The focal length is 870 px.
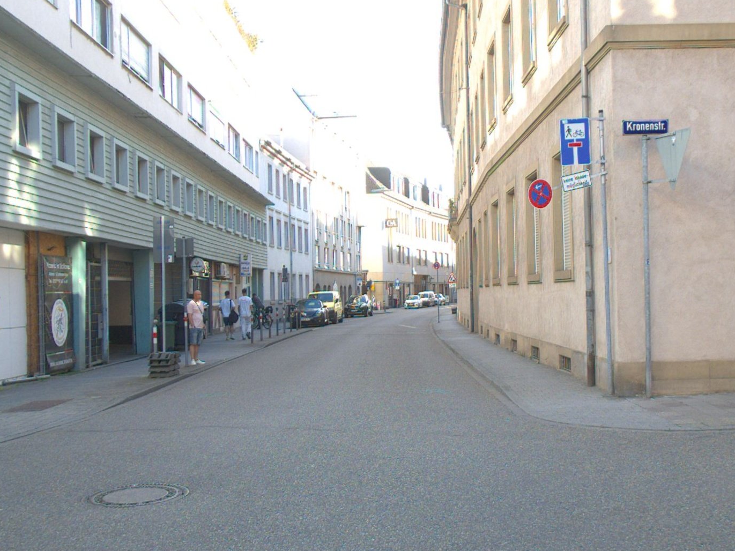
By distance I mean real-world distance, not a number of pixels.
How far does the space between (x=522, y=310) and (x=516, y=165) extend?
132 inches

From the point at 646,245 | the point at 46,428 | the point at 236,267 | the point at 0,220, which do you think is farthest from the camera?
the point at 236,267

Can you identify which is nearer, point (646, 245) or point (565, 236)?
point (646, 245)

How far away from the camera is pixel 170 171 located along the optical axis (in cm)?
2781

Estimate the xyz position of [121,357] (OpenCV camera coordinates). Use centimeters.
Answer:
(-720, 231, 2569)

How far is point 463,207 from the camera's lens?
3959cm

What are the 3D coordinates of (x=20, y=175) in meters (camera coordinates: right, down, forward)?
(-6.61, -1.83, 16.83)

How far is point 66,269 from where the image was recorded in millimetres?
19907

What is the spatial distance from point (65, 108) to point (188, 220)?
11.1 meters

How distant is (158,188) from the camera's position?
2607cm

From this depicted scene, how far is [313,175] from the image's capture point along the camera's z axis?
64.4 meters

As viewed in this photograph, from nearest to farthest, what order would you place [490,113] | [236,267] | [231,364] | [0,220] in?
[0,220] → [231,364] → [490,113] → [236,267]

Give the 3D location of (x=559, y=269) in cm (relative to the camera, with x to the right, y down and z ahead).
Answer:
(363, -12, 1620)

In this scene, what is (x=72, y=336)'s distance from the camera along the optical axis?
20178mm

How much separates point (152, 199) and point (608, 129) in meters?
16.4

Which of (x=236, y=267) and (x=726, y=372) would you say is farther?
(x=236, y=267)

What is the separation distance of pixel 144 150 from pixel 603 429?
18.8m

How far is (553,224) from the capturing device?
1655 cm

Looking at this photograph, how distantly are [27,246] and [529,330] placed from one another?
432 inches

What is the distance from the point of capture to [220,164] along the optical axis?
122 ft

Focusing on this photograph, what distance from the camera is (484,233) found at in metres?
28.1

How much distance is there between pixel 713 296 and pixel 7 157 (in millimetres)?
12507

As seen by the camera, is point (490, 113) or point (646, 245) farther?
point (490, 113)
